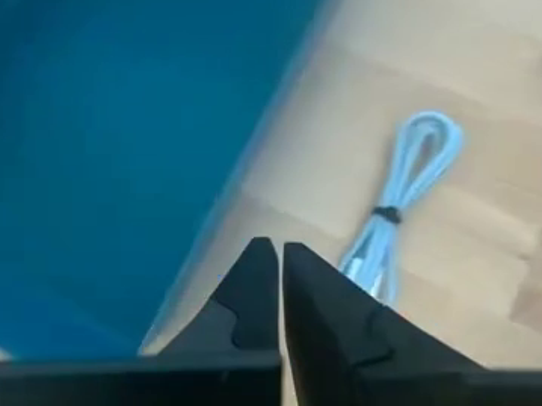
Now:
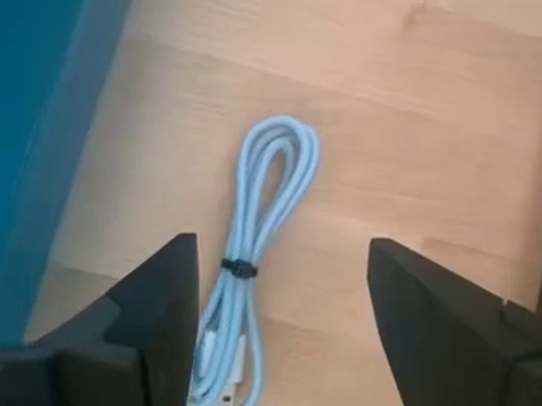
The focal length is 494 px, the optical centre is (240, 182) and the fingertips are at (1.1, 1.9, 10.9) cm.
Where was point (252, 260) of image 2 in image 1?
[399, 211]
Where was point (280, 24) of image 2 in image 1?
[441, 47]
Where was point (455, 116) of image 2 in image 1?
out of view
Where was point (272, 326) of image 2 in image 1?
[405, 270]
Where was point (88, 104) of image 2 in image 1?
[292, 80]
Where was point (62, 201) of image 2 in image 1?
[257, 147]
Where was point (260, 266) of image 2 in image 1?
[404, 217]
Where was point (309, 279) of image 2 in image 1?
[436, 242]
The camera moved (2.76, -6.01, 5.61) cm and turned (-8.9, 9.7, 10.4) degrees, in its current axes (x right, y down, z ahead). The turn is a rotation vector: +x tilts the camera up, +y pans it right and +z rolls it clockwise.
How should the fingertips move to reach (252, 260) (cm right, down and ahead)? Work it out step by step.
Same point in image 1: (399, 211)
Lens distortion: small
Corrected for the turn = (399, 211) rotated by (8.9, -9.7, -10.4) degrees = (307, 114)
Disparity in y = 114 - 260 = -146 px
Pixels from centre = 114 - 182 = -68 px
Depth = (focal length · move down - pixels from centre · move ahead) / disparity = (494 · (-6.01) - (-68) · 5.61) / (-146) = (-2968.94 - (-381.48)) / (-146) = -2587.46 / (-146) = 17.7 cm
Right of the camera = (x - centre x) · depth / focal length = (252 - 240) · 17.7 / 494 = 0.4 cm
Down from the camera = (y - centre y) · depth / focal length = (260 - 182) · 17.7 / 494 = 2.8 cm
Offset = (right, down, depth) - fingertips = (0.4, 2.8, 17.7) - (1.1, 1.9, 10.9) = (-0.7, 0.9, 6.8) cm
Would the fingertips close on that exact spot? no
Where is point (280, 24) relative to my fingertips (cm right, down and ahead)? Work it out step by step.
Same point in image 1: (441, 47)
Lens distortion: small
Corrected for the turn = (441, 47) rotated by (8.9, -9.7, -10.4) degrees = (324, -58)
Disparity in y = -58 - 24 = -82 px
Pixels from centre = -58 - 182 = -240 px
Depth = (focal length · move down - pixels from centre · move ahead) / disparity = (494 · (-6.01) - (-240) · 5.61) / (-82) = (-2968.94 - (-1346.4)) / (-82) = -1622.54 / (-82) = 19.8 cm
Right of the camera = (x - centre x) · depth / focal length = (280 - 240) · 19.8 / 494 = 1.6 cm
Down from the camera = (y - centre y) · depth / focal length = (24 - 182) · 19.8 / 494 = -6.3 cm
Offset = (right, down, depth) - fingertips = (1.6, -6.3, 19.8) - (1.1, 1.9, 10.9) = (0.5, -8.2, 8.9) cm
Would the fingertips close on that exact spot? no
